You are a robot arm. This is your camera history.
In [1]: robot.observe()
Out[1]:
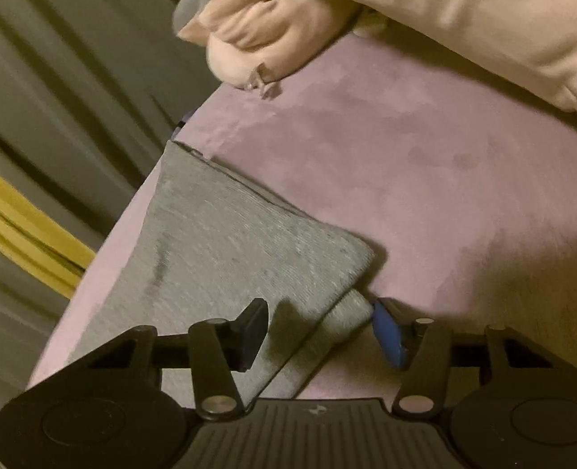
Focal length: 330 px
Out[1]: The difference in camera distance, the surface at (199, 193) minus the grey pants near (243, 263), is 52mm.
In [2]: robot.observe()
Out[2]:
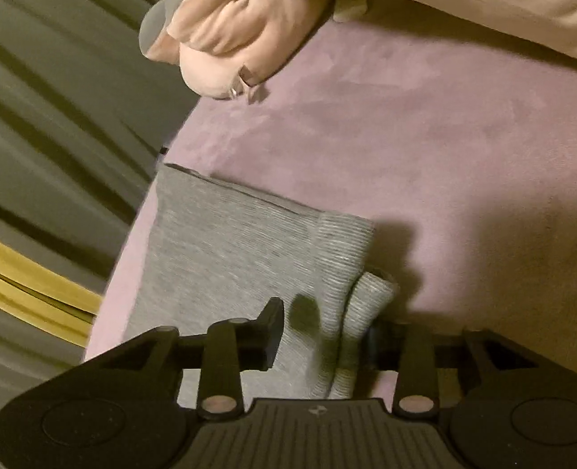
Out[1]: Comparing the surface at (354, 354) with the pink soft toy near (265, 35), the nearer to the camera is the surface at (354, 354).
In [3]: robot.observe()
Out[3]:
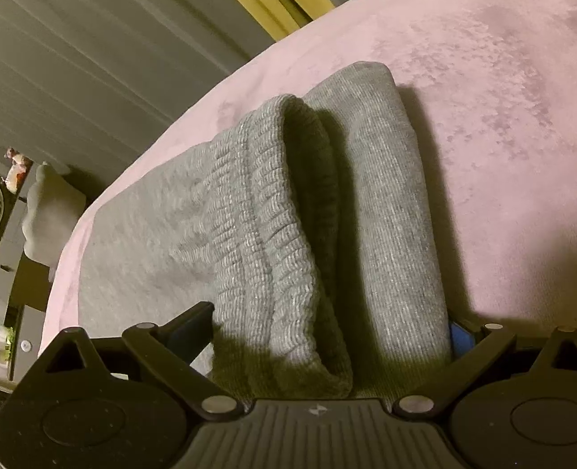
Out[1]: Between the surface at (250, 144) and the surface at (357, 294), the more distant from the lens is the surface at (250, 144).
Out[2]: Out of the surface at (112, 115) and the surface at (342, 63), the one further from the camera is the surface at (112, 115).
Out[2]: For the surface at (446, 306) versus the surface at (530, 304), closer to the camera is the surface at (530, 304).
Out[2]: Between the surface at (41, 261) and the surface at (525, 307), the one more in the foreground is the surface at (525, 307).
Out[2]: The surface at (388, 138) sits 188mm from the camera.
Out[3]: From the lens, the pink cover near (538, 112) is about 131mm away.
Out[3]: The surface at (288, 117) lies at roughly 140mm from the camera.
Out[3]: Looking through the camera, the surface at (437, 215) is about 156mm away.
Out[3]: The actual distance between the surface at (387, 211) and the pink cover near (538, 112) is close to 112mm.
